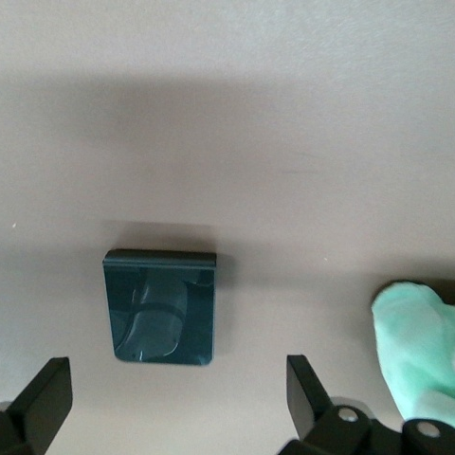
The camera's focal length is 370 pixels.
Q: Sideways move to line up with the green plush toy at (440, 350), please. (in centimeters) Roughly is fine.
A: From here, 13 centimeters right.
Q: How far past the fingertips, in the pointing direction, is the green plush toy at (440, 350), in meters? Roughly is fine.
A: Estimated 0.02 meters.
